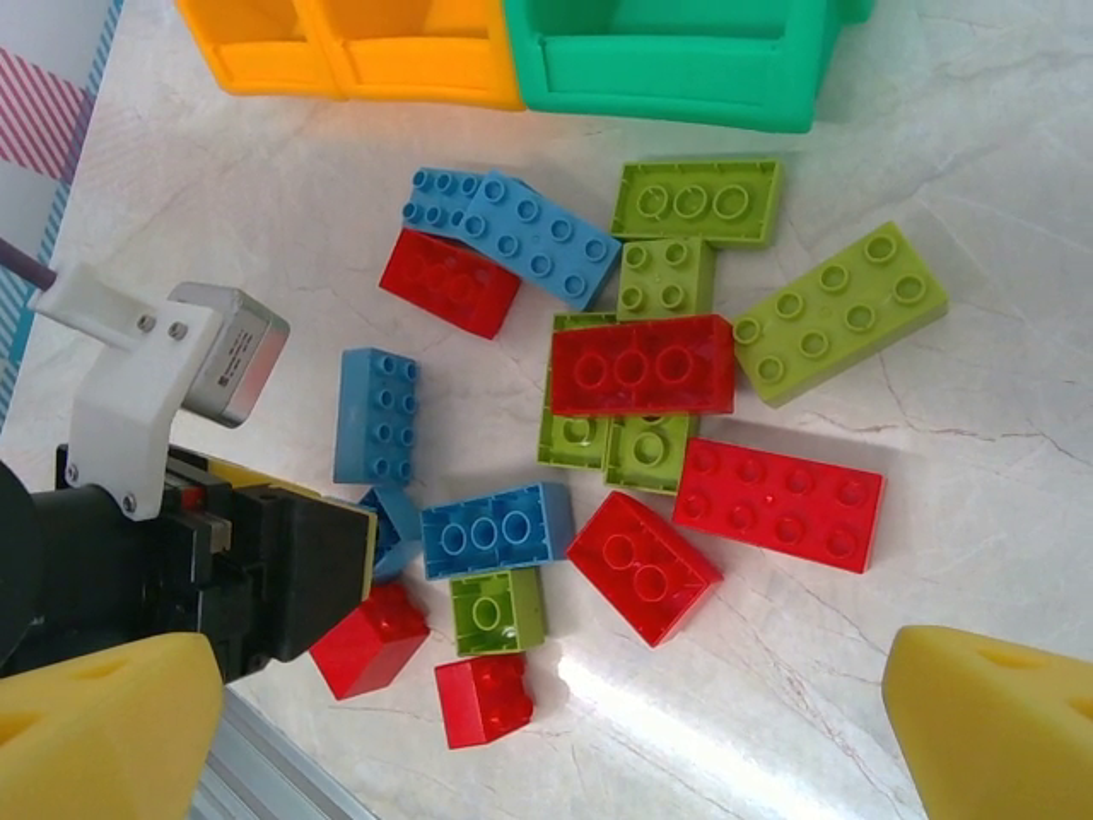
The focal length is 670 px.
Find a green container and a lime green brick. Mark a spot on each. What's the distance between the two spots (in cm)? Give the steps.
Green container: pixel (742, 64), depth ≈ 22.3 cm
Lime green brick: pixel (875, 291), depth ≈ 21.5 cm
Difference in the image plane ≈ 8.7 cm
Depth difference = 22.3 - 21.5 = 0.8 cm
Distance = sqrt(difference in the image plane^2 + depth difference^2) = sqrt(8.7^2 + 0.8^2) = 8.7 cm
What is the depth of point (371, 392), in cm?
31.1
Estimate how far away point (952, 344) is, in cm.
21.7
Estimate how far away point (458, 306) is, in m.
0.303
